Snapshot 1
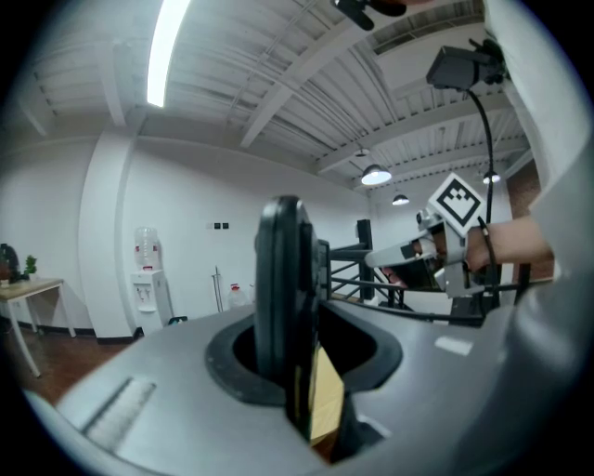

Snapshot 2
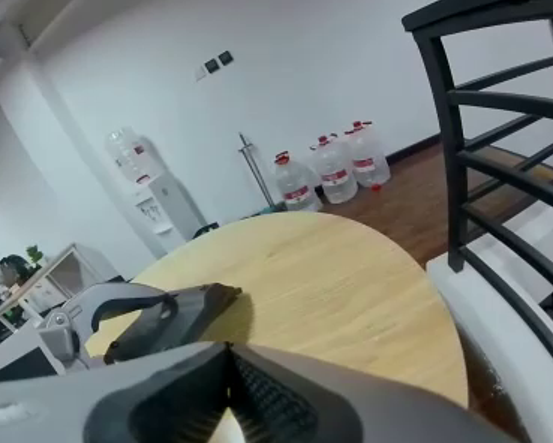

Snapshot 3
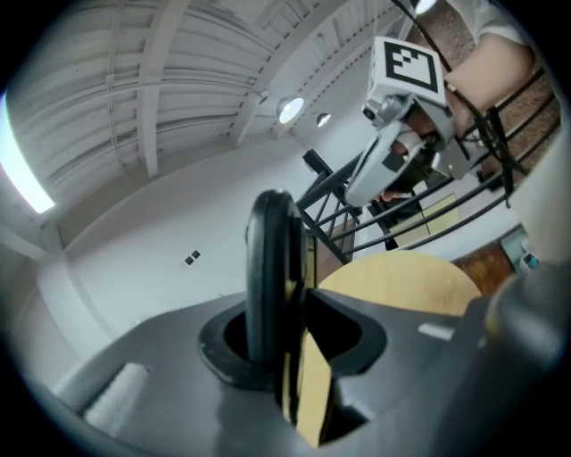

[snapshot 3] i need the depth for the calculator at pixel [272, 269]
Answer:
About 0.06 m from the camera.
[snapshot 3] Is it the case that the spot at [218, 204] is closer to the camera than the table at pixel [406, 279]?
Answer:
no
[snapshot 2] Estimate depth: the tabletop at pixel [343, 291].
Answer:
Depth: 0.22 m.
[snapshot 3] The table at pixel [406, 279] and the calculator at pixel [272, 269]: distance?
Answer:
approx 0.39 m
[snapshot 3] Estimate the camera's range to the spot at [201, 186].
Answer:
I'd estimate 1.76 m.
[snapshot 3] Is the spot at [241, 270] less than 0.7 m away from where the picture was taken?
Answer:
no
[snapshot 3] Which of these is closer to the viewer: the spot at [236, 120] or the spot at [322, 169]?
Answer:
The spot at [322, 169] is nearer the lens.
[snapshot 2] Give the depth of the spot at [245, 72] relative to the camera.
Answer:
The camera is 1.46 m from the spot at [245, 72].
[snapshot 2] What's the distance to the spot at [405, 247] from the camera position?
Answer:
It's 1.18 m away.
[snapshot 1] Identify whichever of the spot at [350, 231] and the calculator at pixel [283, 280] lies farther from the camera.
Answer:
I'd go with the spot at [350, 231].
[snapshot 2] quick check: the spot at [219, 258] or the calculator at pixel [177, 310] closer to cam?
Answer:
The calculator at pixel [177, 310] is nearer the lens.
